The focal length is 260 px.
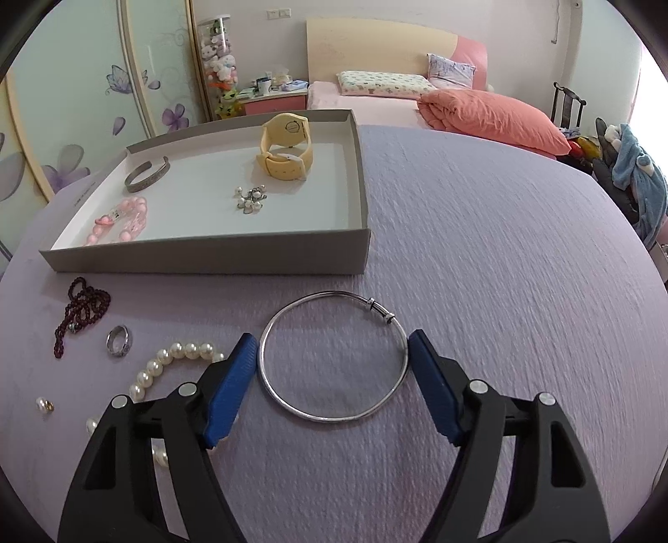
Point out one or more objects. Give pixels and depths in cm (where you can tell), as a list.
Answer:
- lilac desk [501, 272]: 15.0 cm
- thin silver bangle [334, 414]

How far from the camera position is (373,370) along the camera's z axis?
0.376 ft

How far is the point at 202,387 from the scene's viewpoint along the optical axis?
0.242ft

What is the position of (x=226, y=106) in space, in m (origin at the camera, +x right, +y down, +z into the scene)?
(-0.822, -1.260, 1.553)

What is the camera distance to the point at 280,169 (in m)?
0.199

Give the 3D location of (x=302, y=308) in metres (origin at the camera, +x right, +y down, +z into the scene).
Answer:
(-0.017, 0.020, 0.136)

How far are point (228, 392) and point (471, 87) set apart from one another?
2352 millimetres

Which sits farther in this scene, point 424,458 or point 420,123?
point 420,123

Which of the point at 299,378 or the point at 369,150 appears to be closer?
the point at 299,378

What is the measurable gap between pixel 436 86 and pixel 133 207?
2001 millimetres

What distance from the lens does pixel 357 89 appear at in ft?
4.308

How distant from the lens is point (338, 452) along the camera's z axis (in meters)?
0.091

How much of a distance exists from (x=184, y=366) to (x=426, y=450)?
0.414ft

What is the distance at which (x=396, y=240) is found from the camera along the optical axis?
0.166 metres

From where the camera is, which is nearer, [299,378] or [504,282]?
[299,378]

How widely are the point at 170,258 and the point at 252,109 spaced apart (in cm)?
184.8

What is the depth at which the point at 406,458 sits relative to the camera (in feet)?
0.288

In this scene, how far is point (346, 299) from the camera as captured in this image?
139 mm
